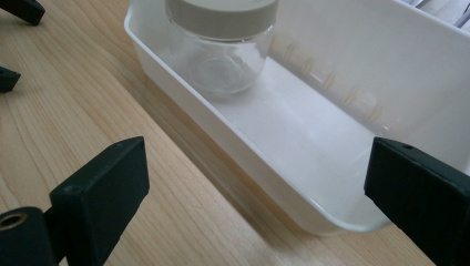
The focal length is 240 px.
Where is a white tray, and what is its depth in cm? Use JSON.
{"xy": [365, 79], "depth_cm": 20.6}
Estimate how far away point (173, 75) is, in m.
0.160
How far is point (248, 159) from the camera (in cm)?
15.0
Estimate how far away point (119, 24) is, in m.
0.264
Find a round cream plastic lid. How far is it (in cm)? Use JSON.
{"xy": [221, 19], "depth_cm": 14.2}
